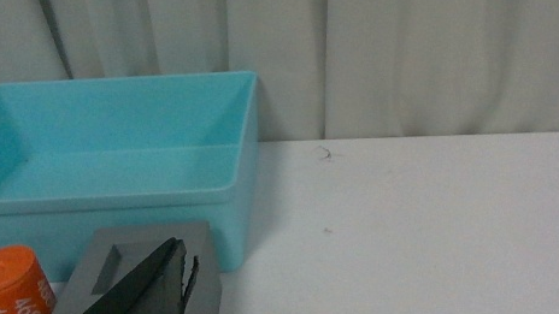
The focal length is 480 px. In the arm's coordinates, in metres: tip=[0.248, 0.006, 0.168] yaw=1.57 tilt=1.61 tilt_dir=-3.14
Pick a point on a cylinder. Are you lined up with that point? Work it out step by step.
Cylinder: at (5, 284)
Where the gripper would land if it went straight down: below the picture
Gap right in the picture ~ -0.232 m
Gap up in the picture ~ 0.162 m
Picture right, in the arm's axes = (cos(yaw), sin(yaw)) = (cos(1.57), sin(1.57)) = (0.001, 1.000)
Picture up, in the arm's axes = (-sin(yaw), cos(yaw)) = (-1.000, 0.001)
Move = gap right * picture right + gap up * picture up = -0.232 * (0.001, 1.000) + 0.162 * (-1.000, 0.001) = (-0.162, -0.232) m
Goal = tip + move = (0.248, 0.006) + (-0.162, -0.232) = (0.086, -0.226) m
Length of the move = sqrt((-0.162)**2 + (-0.232)**2) = 0.283 m
Lined up (within 0.02 m)? 0.283 >= 0.02, so no
